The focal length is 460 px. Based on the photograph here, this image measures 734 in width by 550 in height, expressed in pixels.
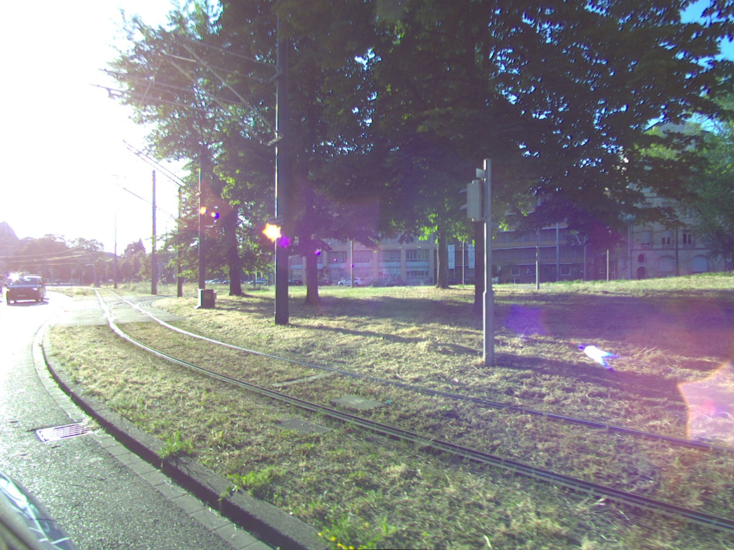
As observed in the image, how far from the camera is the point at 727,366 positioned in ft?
19.4

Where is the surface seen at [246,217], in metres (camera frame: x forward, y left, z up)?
(26.21, 6.81, 3.15)

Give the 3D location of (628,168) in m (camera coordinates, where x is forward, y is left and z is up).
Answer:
(9.10, -5.33, 2.10)

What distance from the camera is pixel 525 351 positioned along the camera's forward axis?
757 cm

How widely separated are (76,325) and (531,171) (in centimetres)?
1534

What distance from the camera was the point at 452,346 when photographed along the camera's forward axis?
833cm

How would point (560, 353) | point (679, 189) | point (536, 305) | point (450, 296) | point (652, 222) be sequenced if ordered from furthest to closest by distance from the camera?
point (450, 296) > point (536, 305) > point (652, 222) > point (679, 189) > point (560, 353)

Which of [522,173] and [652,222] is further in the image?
[652,222]

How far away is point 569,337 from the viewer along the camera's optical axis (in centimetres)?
845

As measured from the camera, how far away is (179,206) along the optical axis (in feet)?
88.2

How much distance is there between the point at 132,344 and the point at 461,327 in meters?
7.51

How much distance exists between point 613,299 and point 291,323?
10636mm

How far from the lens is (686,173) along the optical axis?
8.20 meters

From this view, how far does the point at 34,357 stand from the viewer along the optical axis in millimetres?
9898

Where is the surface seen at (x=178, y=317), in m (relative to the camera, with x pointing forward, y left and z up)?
(18.76, 7.59, -1.67)

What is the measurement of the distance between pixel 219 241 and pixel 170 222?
259 inches

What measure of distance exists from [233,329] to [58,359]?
4.89 metres

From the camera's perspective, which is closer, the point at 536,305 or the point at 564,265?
the point at 536,305

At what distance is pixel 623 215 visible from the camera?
8512mm

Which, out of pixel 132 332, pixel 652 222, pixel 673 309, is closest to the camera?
pixel 652 222

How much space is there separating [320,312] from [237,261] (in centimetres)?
1167

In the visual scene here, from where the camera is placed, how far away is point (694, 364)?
606 centimetres

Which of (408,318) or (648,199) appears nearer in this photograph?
(648,199)
